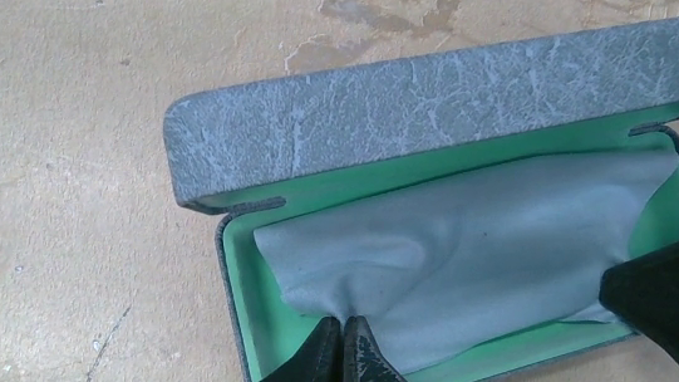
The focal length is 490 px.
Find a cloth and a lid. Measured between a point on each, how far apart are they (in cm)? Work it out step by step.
Cloth: pixel (459, 260), depth ≈ 15.5 cm
Lid: pixel (245, 137), depth ≈ 7.6 cm
Difference in the image plane ≈ 5.2 cm
Depth difference = 15.5 − 7.6 = 7.9 cm
Total distance = √(difference in the image plane² + depth difference²) = √(5.2² + 7.9²) = 9.5 cm
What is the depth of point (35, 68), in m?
0.152
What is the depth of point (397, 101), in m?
0.081
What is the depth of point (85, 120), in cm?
15.3
